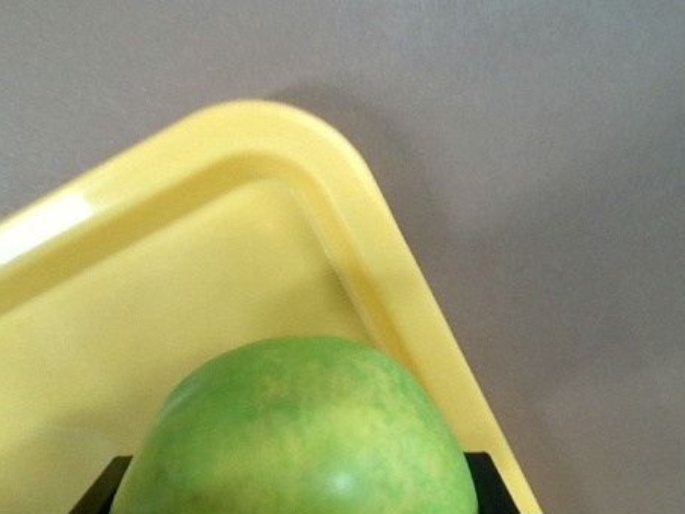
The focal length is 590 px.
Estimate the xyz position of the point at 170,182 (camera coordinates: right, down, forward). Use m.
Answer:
(-0.048, -0.021, 0.164)

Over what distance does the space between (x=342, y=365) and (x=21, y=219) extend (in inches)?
4.05

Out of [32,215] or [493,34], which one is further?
[493,34]

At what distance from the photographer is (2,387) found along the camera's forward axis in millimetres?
202

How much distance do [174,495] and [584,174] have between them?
158 millimetres

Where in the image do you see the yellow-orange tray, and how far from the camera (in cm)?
(34, 390), 20.3 cm

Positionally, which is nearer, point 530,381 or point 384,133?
point 384,133

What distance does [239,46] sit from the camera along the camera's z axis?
0.183 m

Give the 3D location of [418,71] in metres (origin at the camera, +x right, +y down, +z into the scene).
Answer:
(0.024, -0.059, 0.185)

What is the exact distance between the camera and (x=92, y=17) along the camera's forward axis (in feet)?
0.591

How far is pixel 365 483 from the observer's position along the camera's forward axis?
0.352ft

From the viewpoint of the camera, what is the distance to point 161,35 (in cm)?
18.2

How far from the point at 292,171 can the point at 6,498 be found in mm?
163

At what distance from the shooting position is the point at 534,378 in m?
0.211

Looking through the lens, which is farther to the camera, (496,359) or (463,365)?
(496,359)

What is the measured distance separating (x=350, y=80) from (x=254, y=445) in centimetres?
12.1

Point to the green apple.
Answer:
[292,473]

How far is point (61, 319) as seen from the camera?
0.647ft

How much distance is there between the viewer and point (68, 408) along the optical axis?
205 mm
